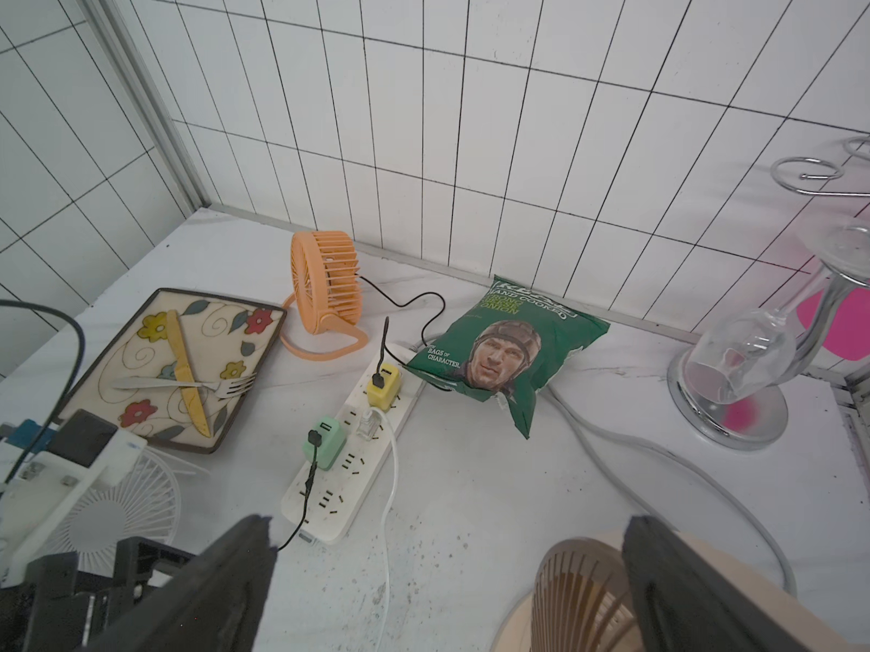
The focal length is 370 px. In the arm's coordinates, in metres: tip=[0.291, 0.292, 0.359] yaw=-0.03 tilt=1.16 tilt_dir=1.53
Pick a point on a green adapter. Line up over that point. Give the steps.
Green adapter: at (329, 428)
Spot straight below the gripper: (440, 622)
Offset right in the image ≈ -0.128 m
Offset up in the image ≈ 0.152 m
Image right, in the arm's axes = (cos(yaw), sin(yaw)) = (cos(-0.03), sin(-0.03)) = (1.000, -0.030)
Image up, in the arm's axes = (-sin(yaw), cos(yaw)) = (0.030, 1.000)
Move = offset right × image right + offset up × image up = -0.128 × (1.000, -0.030) + 0.152 × (0.030, 1.000) = (-0.123, 0.156) m
Goal = tip + move = (0.291, 0.292) + (-0.123, 0.156) = (0.168, 0.448) m
Length of the move = √((-0.123)² + 0.156²) = 0.199 m
Already lined up (within 0.02 m)? 0.199 ≥ 0.02, so no
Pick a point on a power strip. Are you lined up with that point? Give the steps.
Power strip: at (340, 485)
Spot straight below the gripper: (440, 622)
Offset right in the image ≈ -0.116 m
Offset up in the image ≈ 0.111 m
Image right, in the arm's axes = (cos(yaw), sin(yaw)) = (cos(-0.03), sin(-0.03)) = (1.000, -0.030)
Image up, in the arm's axes = (-sin(yaw), cos(yaw)) = (0.030, 1.000)
Move = offset right × image right + offset up × image up = -0.116 × (1.000, -0.030) + 0.111 × (0.030, 1.000) = (-0.113, 0.114) m
Goal = tip + move = (0.291, 0.292) + (-0.113, 0.114) = (0.178, 0.406) m
Length of the move = √((-0.113)² + 0.114²) = 0.161 m
Lined up (within 0.02 m)? 0.161 ≥ 0.02, so no
